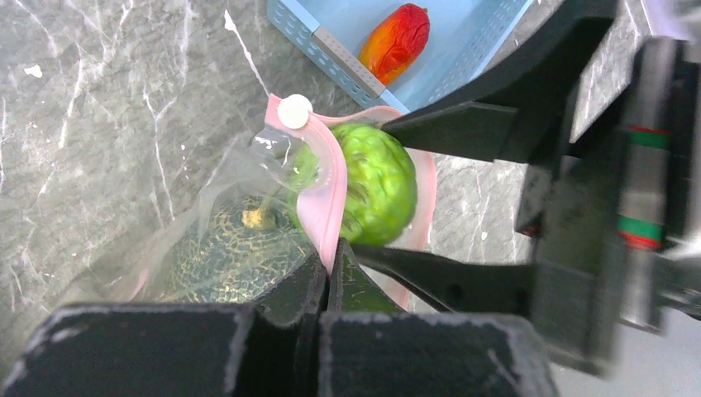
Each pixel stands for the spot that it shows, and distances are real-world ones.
- Please give distance of pixel [160, 150] from pixel [370, 145].
- Roughly 0.257 meters
- How far apart, point to point, are pixel [153, 149] and pixel [629, 108]?
- Roughly 0.364 meters
- Pixel [450, 294] is how far from pixel [428, 272]?
- Roughly 0.013 meters
- At what distance from the camera does pixel [160, 150] appear?
- Roughly 0.345 meters
- In this picture, how far from the camera is pixel [153, 149]?
- Roughly 0.343 meters
- Need depth of pixel [440, 30] from the camera.
- Roughly 0.437 meters
